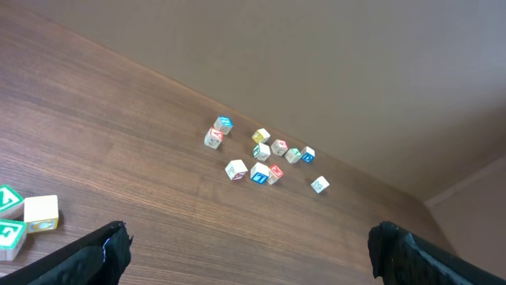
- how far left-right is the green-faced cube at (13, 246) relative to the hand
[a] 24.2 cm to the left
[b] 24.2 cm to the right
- [a]
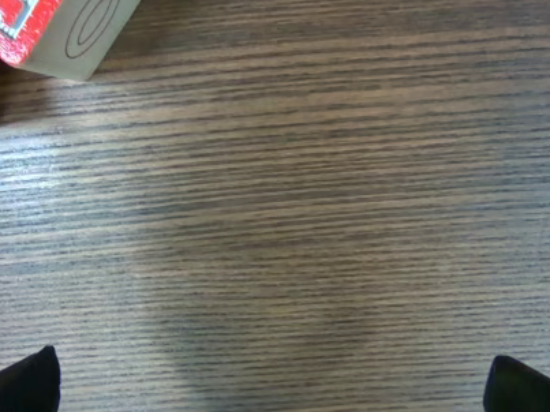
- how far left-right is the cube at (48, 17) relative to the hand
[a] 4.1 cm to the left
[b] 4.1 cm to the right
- [a]
